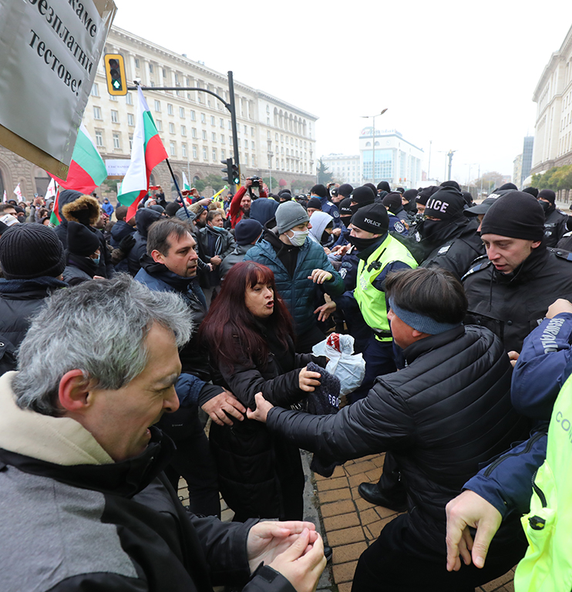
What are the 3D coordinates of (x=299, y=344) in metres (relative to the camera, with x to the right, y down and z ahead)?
(0.14, 0.49, 3.98)

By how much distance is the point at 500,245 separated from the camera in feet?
7.93

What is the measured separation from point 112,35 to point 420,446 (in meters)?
55.5

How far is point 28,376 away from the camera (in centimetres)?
102

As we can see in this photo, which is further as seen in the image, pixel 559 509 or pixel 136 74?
pixel 136 74

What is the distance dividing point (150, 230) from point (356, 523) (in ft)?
8.64

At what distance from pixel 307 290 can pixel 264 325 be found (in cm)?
140

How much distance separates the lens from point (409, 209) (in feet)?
33.0

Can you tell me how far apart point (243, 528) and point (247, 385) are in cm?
83

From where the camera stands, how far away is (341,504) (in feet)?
10.0

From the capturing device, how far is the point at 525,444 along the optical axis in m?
1.51

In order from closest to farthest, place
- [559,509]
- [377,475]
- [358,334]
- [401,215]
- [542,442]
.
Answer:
1. [559,509]
2. [542,442]
3. [377,475]
4. [358,334]
5. [401,215]

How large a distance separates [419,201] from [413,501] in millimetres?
5143

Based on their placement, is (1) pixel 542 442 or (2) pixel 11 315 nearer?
(1) pixel 542 442

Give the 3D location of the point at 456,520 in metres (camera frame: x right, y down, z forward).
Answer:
(0.59, 0.78, 1.37)

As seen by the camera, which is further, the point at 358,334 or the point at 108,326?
the point at 358,334

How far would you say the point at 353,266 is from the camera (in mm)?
4273

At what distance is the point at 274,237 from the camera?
393 cm

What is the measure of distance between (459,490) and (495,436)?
0.91ft

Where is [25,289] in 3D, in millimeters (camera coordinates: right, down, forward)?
(-1492, -38, 2264)

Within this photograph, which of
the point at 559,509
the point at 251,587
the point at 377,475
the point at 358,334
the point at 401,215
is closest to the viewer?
the point at 559,509

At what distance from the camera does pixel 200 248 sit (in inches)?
216

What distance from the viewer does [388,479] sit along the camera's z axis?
2.99 metres
